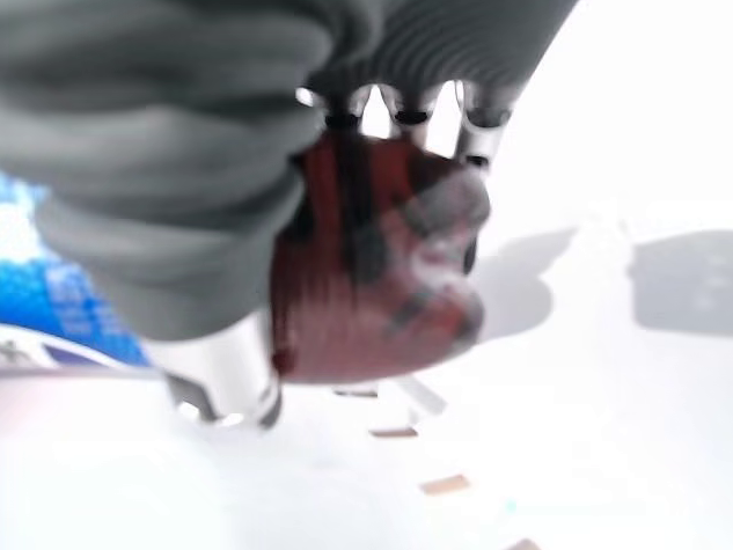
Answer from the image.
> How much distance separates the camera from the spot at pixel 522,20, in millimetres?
It's 63 millimetres away.
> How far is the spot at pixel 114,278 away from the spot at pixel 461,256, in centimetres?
Best guess: 8.0 centimetres.
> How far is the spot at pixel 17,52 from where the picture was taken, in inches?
Roughly 1.2 inches from the viewpoint.
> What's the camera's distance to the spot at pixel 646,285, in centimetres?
About 19.3 centimetres.
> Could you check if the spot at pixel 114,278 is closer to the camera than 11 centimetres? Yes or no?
yes
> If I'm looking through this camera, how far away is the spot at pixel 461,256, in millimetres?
About 100 millimetres.
